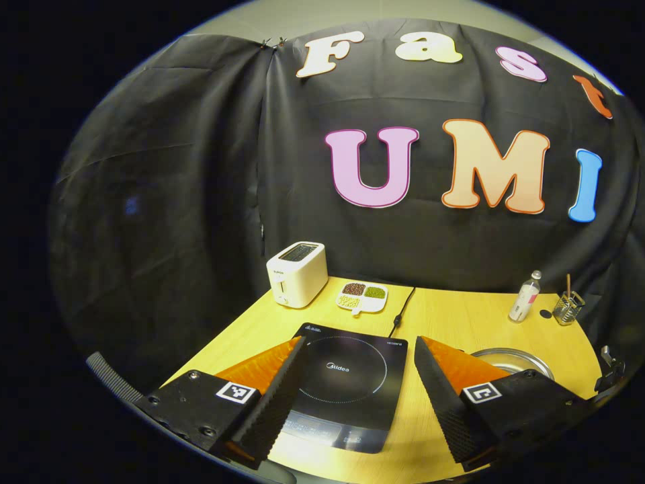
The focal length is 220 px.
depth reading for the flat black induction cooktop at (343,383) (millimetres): 308
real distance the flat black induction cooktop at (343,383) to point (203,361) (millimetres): 359
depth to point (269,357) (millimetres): 106
